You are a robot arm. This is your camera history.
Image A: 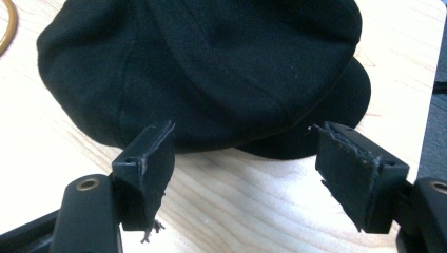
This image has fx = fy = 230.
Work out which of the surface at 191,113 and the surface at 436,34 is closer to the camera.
the surface at 191,113
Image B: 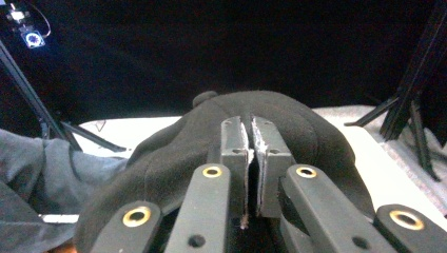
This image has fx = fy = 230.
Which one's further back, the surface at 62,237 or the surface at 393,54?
the surface at 393,54
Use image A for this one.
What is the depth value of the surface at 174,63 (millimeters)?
131mm
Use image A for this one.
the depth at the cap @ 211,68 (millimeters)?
129mm
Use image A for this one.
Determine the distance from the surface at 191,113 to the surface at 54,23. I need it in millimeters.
112mm
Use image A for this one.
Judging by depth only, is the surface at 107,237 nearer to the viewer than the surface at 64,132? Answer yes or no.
yes
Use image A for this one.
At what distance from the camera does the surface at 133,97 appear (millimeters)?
133mm
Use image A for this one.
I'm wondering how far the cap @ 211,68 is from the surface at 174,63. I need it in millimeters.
22mm
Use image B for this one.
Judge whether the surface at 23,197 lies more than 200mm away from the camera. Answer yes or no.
yes
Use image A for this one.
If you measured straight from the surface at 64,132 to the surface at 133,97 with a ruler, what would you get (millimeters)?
90mm
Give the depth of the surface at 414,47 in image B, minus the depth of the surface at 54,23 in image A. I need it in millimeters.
1103mm
